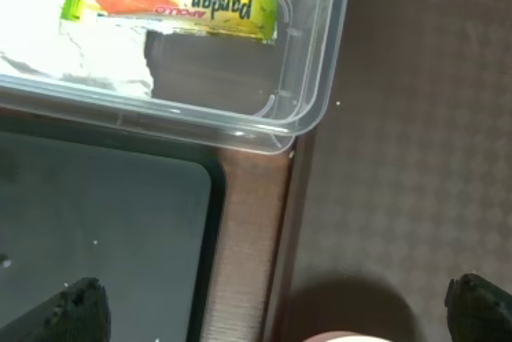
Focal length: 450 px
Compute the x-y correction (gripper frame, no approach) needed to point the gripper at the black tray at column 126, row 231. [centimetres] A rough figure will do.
10 to the left, 11 down
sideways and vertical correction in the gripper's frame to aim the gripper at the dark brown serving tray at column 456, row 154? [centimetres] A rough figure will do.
14 to the right, 8 down
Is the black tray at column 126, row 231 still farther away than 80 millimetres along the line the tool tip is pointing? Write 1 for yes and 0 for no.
1
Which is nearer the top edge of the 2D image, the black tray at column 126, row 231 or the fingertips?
the black tray at column 126, row 231
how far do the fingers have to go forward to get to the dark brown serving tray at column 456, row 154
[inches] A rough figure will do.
9
